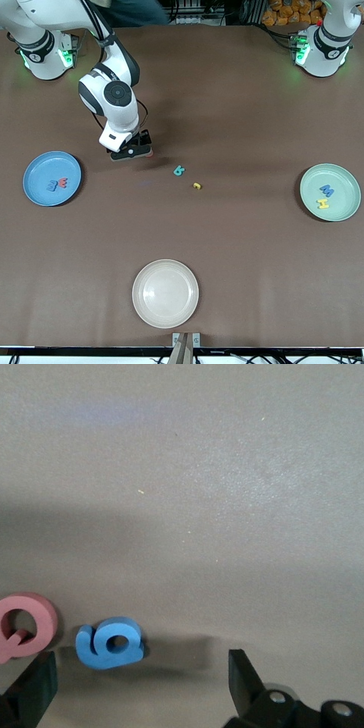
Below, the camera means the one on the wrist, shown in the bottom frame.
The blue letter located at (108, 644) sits 1 inch from the gripper's fingertips.
